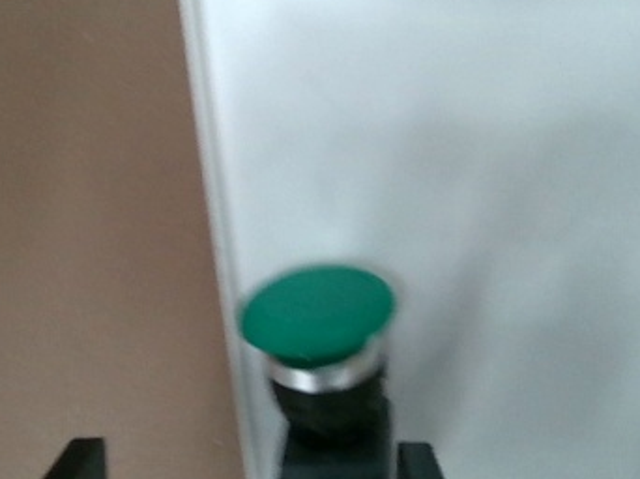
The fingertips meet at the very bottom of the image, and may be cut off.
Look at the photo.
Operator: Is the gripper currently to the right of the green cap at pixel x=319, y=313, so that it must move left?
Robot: no
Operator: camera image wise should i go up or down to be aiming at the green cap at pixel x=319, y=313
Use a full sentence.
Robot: In the gripper's camera frame, the direction toward the green cap at pixel x=319, y=313 is up.
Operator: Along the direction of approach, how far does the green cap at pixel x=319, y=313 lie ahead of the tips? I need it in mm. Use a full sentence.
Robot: The green cap at pixel x=319, y=313 lies ahead of the gripper tips, along the gripper axis, by 57 millimetres.
